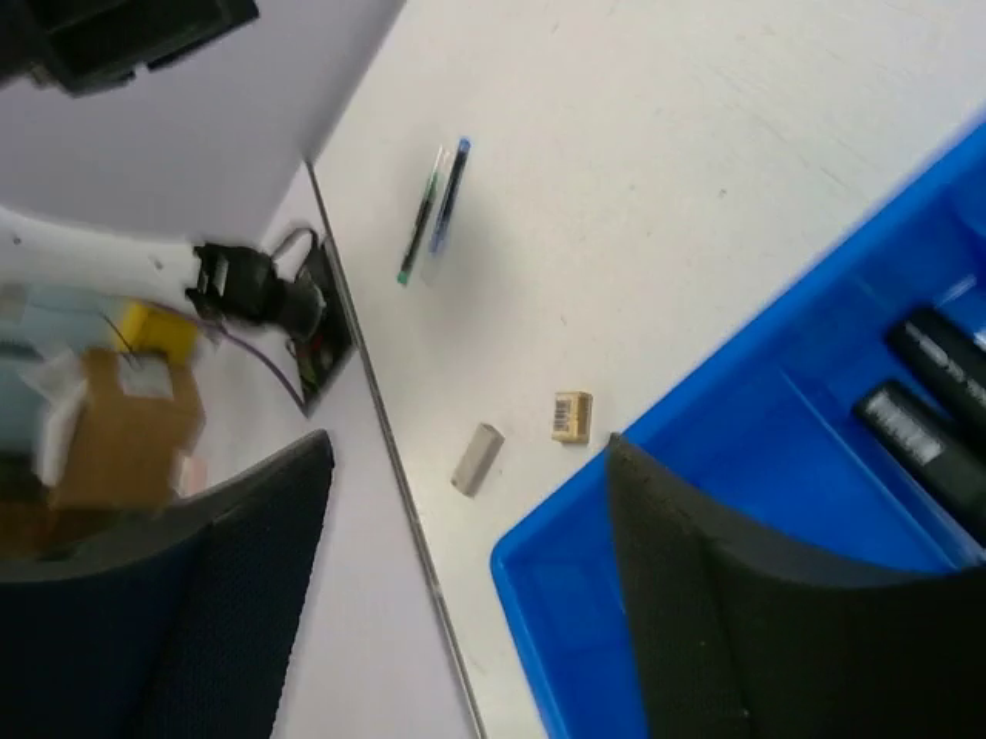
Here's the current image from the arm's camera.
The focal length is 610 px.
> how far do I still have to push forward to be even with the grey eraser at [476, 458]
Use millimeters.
Something like 160mm.
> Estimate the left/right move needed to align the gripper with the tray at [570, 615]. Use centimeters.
4.7cm to the right, approximately.
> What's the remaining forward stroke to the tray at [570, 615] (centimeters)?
Looks like 2.3cm.
